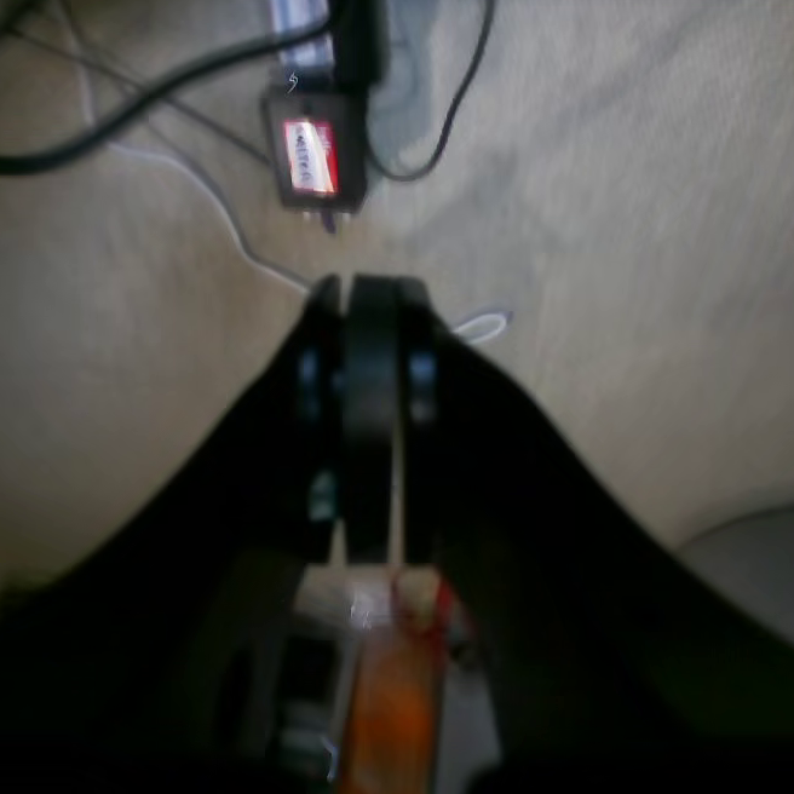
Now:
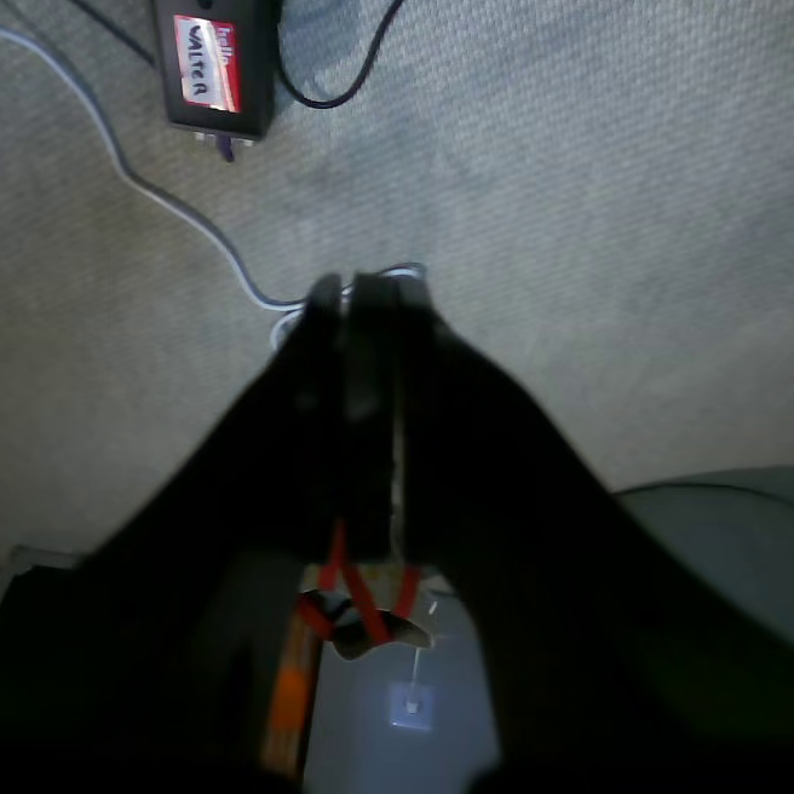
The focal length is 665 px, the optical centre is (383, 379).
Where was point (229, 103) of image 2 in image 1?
[329, 185]
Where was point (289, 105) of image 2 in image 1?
[379, 181]
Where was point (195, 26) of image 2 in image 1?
[300, 128]
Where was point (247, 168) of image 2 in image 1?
[347, 238]
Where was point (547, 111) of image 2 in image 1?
[607, 159]
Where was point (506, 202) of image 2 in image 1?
[580, 243]
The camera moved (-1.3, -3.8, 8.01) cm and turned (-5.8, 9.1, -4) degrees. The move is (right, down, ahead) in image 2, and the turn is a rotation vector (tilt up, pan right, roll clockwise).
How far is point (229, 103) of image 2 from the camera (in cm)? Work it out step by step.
Same point in image 1: (329, 185)
Lens distortion: small
With the camera's turn undone = (329, 185) rotated by (5.8, -9.1, 4) degrees = (234, 96)
Parallax in y = 96 - 103 = -7 px, too small to triangulate
Estimated depth ≈ 58.6 cm
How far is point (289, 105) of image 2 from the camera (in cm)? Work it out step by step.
Same point in image 1: (379, 181)
Lens distortion: small
With the camera's turn undone = (379, 181) rotated by (5.8, -9.1, 4) degrees = (287, 99)
Parallax in y = 99 - 105 = -6 px, too small to triangulate
Estimated depth ≈ 66.6 cm
